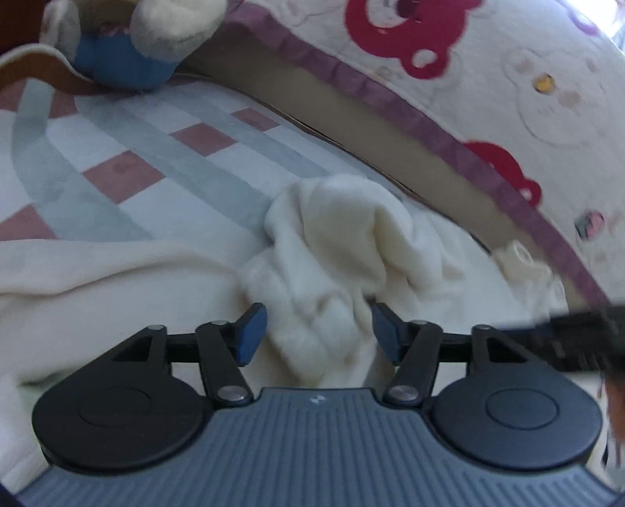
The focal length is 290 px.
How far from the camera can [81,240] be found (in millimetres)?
173

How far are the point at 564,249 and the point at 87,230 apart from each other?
73.3 cm

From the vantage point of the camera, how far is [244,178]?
0.323 meters

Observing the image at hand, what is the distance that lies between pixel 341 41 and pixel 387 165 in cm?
23.8

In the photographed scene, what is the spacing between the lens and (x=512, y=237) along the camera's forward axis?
0.477m

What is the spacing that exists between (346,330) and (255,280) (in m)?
0.064

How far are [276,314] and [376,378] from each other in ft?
0.331

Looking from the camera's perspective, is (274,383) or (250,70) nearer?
(274,383)

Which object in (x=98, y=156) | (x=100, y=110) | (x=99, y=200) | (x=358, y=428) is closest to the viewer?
(x=358, y=428)

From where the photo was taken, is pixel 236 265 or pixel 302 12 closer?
pixel 236 265

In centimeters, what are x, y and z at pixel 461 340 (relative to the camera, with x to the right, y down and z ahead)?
(5.0, 3.4, 8.9)

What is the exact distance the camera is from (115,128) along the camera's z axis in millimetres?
283

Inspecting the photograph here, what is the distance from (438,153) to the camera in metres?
0.457

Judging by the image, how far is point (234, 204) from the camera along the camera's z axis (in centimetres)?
28.5

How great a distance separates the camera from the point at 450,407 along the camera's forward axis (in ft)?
0.173

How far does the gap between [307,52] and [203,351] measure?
514mm

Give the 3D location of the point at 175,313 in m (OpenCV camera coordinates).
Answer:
(-0.093, 0.046, 0.174)

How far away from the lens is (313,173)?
400 mm

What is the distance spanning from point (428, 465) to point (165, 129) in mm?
406

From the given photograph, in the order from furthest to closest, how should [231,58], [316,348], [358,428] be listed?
[231,58] → [316,348] → [358,428]

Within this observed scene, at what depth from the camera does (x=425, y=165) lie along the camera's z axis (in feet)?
1.565

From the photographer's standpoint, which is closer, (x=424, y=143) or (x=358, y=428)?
(x=358, y=428)

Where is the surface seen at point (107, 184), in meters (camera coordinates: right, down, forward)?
(-0.200, -0.056, 0.223)
